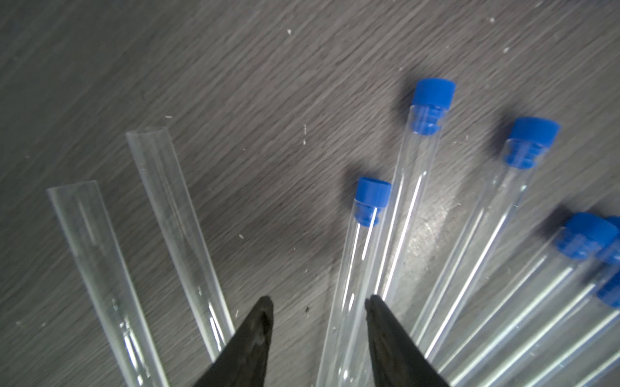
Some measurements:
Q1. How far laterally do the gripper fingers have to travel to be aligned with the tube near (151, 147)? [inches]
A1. Maybe 3.0 in to the left.

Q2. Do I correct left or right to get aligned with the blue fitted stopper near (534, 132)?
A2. For the blue fitted stopper near (534, 132), it's right.

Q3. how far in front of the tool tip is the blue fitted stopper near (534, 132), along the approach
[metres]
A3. 0.034 m along the approach axis.

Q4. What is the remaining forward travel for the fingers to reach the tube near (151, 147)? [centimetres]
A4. Roughly 3.8 cm.

